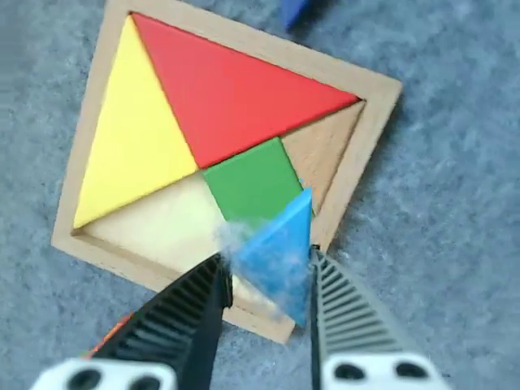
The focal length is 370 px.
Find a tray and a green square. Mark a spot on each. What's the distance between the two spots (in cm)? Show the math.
Tray: at (380, 96), depth ≈ 13.7 cm
Green square: at (251, 182), depth ≈ 15.3 cm
Gap across the image ≈ 5.8 cm
Depth gap = 15.3 - 13.7 = 1.6 cm
Straight-line distance = sqrt(gap across the image^2 + depth gap^2) = sqrt(5.8^2 + 1.6^2) = 6.0 cm
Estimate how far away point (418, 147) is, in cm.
14.6
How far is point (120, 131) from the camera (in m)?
0.160
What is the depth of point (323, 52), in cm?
14.6
